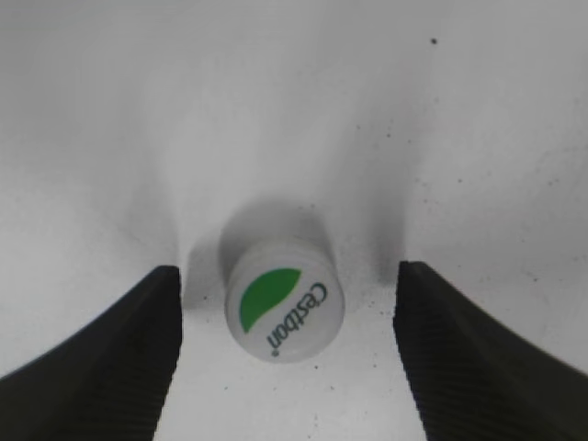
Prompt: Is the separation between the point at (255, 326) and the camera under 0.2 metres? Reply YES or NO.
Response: YES

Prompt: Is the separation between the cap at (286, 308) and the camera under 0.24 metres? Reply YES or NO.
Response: YES

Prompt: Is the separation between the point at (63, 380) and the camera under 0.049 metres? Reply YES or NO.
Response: NO

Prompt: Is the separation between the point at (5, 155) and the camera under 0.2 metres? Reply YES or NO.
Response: YES

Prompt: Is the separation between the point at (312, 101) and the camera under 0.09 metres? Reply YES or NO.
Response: NO

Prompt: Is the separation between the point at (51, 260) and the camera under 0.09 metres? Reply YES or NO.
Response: NO

